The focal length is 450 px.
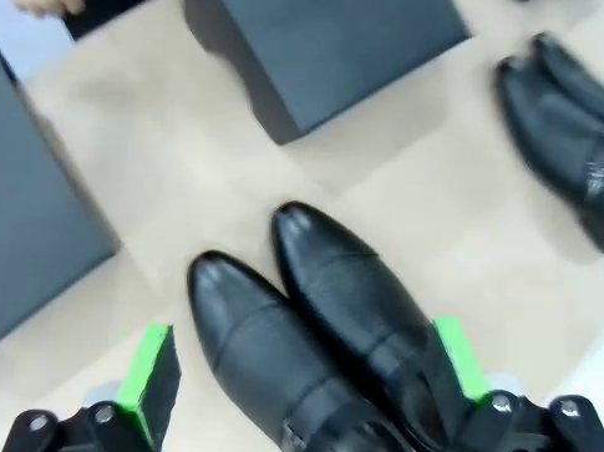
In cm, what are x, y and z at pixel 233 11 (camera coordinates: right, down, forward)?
(-5.4, -16.8, 32.5)

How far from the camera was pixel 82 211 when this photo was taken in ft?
0.978

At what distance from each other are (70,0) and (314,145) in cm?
32.2

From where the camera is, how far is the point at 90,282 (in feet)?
1.170

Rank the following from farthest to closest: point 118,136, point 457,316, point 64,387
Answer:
point 457,316
point 118,136
point 64,387

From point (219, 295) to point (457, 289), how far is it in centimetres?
22.9

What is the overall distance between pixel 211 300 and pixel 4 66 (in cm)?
24.5

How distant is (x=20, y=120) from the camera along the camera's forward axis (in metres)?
0.278

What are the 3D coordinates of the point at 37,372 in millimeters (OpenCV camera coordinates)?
(-229, 130, 333)

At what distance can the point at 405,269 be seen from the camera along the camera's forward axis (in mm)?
412

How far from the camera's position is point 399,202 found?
0.421m

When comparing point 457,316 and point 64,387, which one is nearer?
point 64,387

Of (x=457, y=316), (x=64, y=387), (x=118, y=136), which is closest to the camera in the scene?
(x=64, y=387)

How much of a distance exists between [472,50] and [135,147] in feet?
1.250

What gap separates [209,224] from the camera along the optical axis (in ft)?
1.264

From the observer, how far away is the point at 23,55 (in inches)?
46.13

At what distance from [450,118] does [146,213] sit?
1.036 feet

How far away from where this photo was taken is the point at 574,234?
45.8cm

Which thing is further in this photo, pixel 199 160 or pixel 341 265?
pixel 199 160

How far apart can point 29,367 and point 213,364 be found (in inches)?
6.67

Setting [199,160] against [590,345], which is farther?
[590,345]

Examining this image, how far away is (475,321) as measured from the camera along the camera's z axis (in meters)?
0.418

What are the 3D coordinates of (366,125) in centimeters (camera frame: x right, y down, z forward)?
(6.3, -9.8, 42.8)
